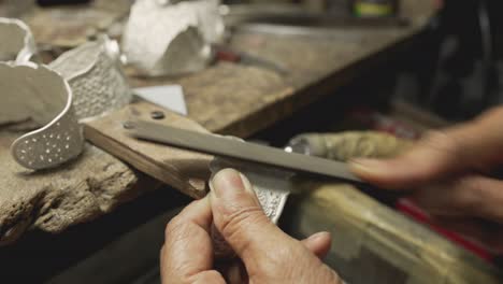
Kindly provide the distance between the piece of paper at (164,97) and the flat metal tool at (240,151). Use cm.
17.1 cm

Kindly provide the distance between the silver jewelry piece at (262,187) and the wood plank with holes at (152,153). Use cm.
8.5 cm

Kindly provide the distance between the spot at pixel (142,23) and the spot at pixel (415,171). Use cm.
32.9 cm

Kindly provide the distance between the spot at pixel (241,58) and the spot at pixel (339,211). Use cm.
22.5 cm

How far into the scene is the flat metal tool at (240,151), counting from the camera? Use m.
0.428 m

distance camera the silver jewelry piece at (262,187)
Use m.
0.459 m

